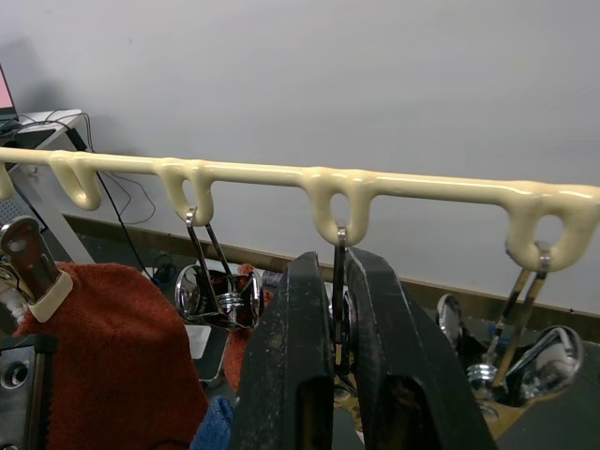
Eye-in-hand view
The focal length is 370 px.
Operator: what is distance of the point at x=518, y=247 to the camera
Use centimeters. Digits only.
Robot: 9.9
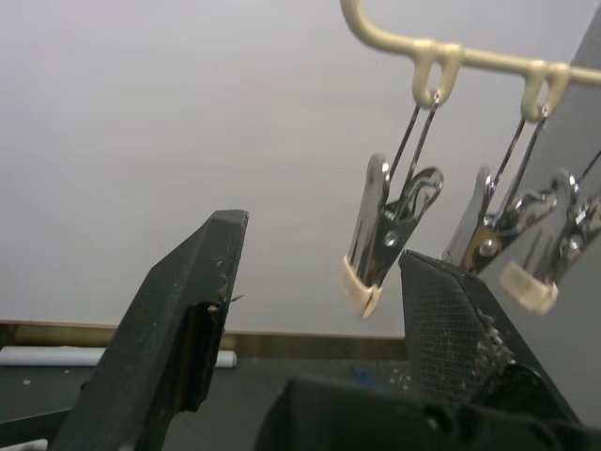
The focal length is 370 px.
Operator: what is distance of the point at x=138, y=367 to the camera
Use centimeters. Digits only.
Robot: 5.7
